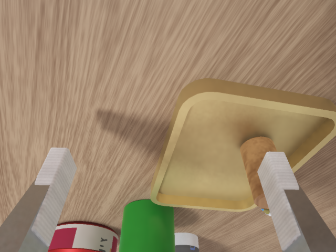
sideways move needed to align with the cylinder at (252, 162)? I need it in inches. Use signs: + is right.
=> +2.1
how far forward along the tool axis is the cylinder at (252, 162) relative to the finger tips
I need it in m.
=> 0.016
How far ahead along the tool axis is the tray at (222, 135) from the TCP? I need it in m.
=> 0.035
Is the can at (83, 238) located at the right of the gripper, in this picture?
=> no
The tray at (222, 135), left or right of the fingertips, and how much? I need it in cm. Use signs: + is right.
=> +3.7
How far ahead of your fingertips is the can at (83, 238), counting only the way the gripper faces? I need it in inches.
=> 0.9
